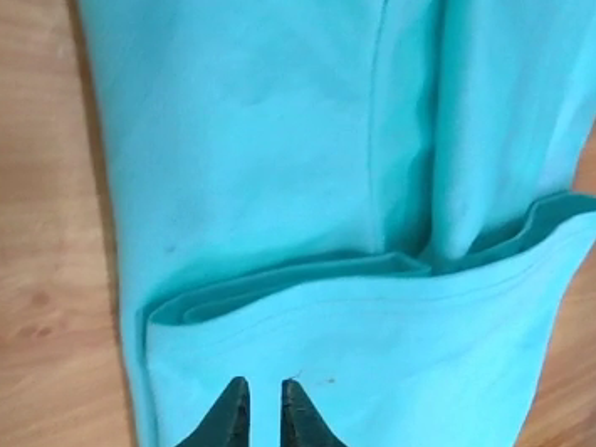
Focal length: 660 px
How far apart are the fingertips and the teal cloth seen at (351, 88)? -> ~105 mm
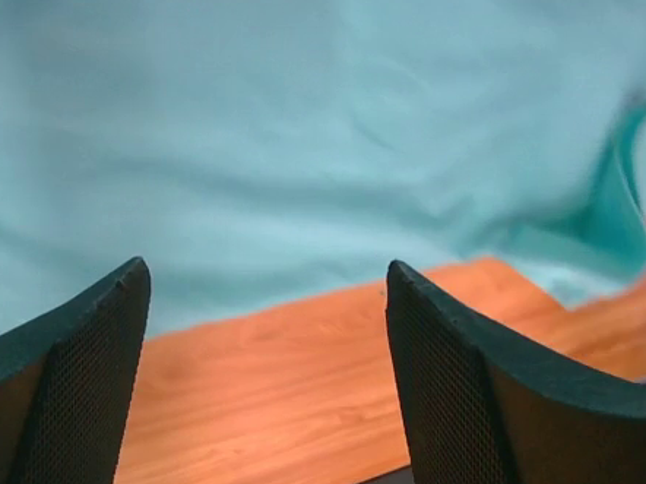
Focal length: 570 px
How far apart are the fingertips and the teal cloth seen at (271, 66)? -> ~121 mm
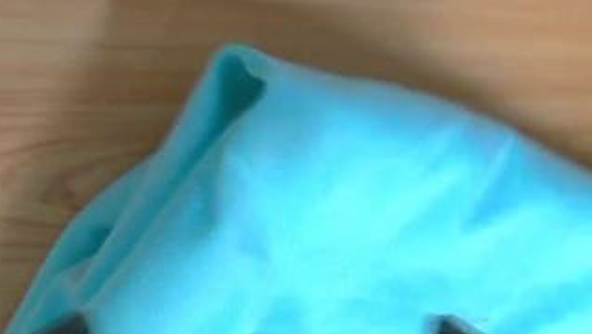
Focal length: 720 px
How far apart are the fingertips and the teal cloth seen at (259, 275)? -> ~55 mm
